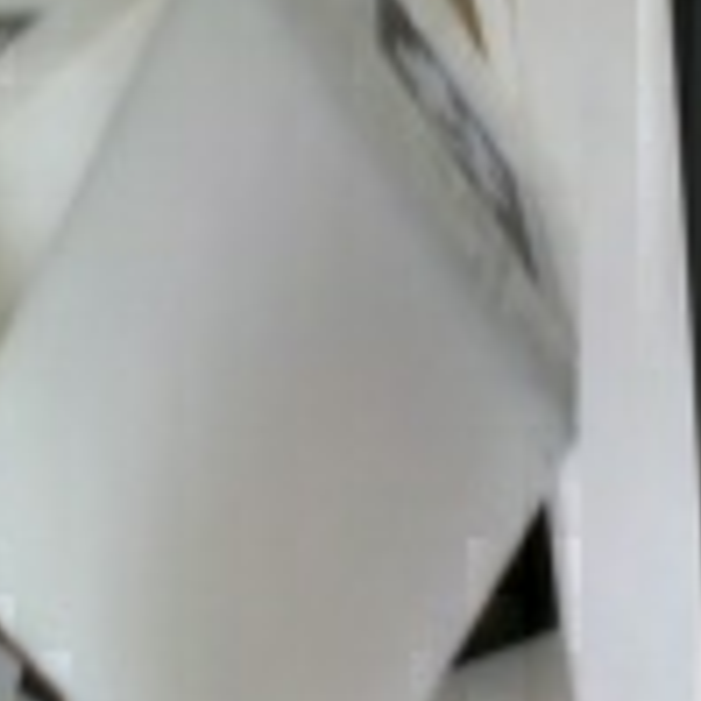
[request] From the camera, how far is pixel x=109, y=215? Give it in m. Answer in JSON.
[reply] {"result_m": 0.083}
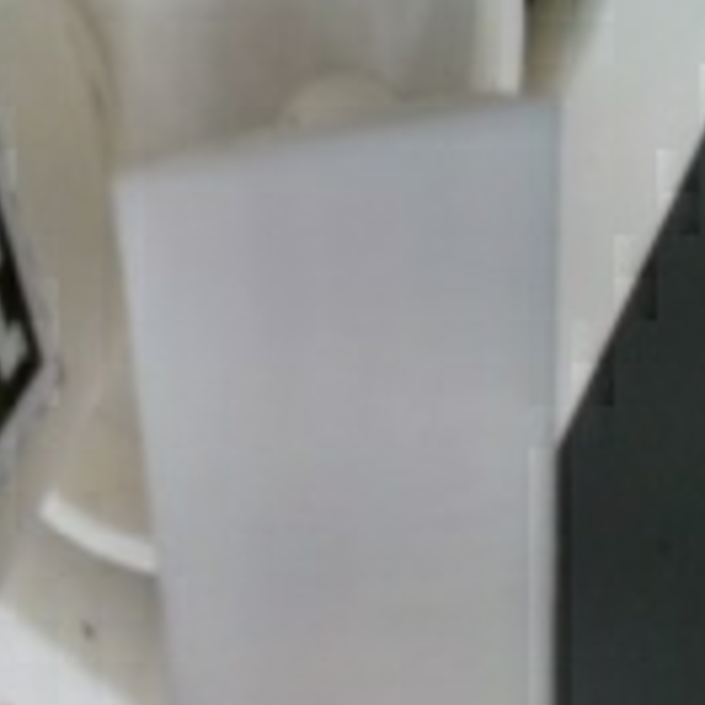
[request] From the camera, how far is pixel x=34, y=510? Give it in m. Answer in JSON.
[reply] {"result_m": 0.106}
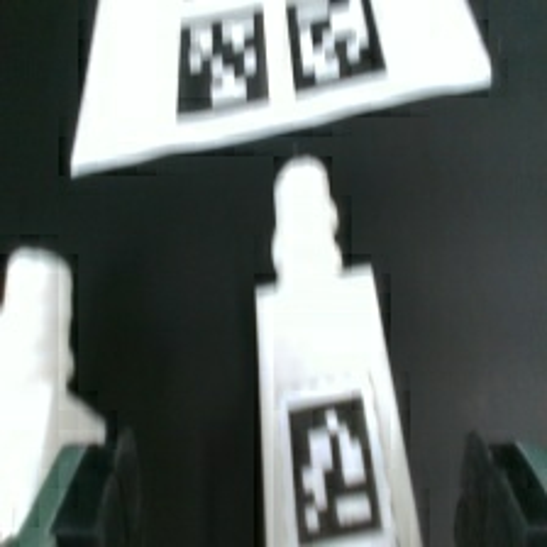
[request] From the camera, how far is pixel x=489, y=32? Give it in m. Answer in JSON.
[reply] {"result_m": 0.204}
